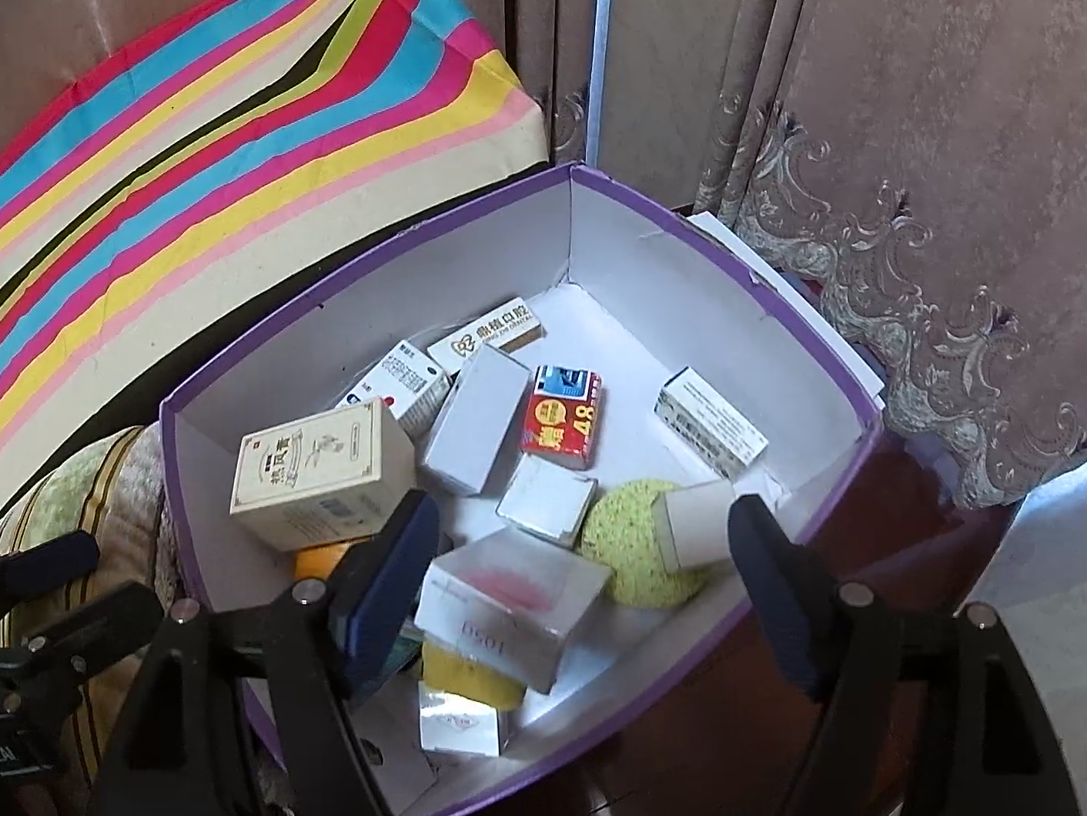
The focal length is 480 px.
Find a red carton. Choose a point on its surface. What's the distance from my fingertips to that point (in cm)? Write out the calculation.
Where the fingertips would meet: pixel (589, 501), depth ≈ 12.9 cm
Red carton: pixel (563, 409), depth ≈ 28.5 cm
Ahead = object depth - fingertip depth = 28.5 - 12.9 = 15.6 cm
Right of the fingertips ≈ -1.5 cm
Down from the fingertips ≈ -1.3 cm
Straight-line distance = √(ahead² + right² + down²) = √(15.6² + (-1.5)² + (-1.3)²) = 15.7 cm
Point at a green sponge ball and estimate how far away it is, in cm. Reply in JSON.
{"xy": [618, 531], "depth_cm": 26.1}
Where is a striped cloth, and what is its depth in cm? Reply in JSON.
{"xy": [328, 100], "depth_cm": 36.1}
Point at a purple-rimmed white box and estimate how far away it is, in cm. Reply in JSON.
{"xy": [636, 298], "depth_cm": 32.6}
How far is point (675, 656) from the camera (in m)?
0.163
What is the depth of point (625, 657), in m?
0.238
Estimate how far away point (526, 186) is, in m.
0.269
